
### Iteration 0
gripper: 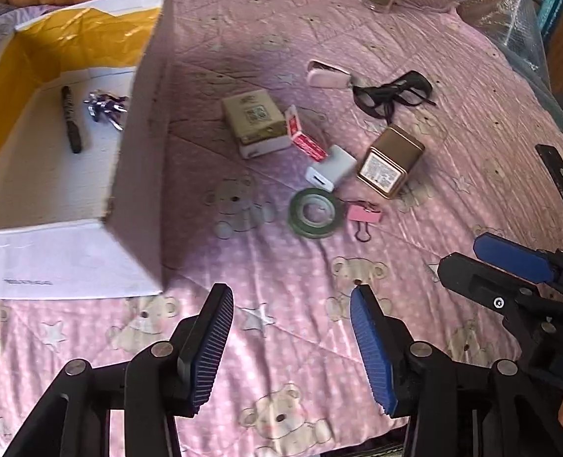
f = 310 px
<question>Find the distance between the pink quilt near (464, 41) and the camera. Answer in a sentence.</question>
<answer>That's 55.5 cm.</answer>
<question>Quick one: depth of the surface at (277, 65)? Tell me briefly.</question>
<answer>37.5 cm or so.</answer>
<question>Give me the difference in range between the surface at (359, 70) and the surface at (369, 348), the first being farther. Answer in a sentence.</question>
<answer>The gap is 30.7 cm.</answer>

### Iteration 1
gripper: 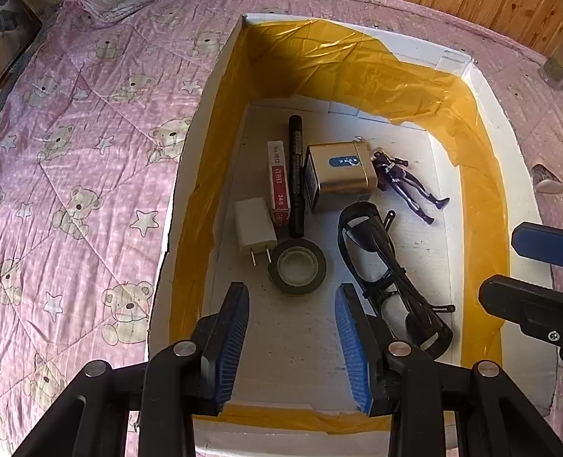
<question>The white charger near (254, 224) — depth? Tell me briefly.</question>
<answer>About 24.7 cm from the camera.</answer>
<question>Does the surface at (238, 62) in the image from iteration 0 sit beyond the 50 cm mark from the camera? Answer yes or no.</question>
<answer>No.</answer>
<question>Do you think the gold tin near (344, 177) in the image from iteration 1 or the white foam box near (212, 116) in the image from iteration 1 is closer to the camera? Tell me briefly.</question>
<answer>The white foam box, it seems.</answer>
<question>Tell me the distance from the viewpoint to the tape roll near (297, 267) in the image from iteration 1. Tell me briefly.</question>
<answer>Approximately 25.1 cm.</answer>
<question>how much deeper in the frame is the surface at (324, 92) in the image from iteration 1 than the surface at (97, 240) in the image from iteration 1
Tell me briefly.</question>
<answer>Roughly 3.9 cm.</answer>
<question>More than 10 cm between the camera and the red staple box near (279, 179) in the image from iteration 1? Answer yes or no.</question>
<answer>Yes.</answer>
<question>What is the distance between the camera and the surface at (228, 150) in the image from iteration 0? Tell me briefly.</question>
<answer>Approximately 29.6 cm.</answer>
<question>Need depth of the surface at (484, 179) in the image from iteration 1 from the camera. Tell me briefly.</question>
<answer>Looks like 21.5 cm.</answer>
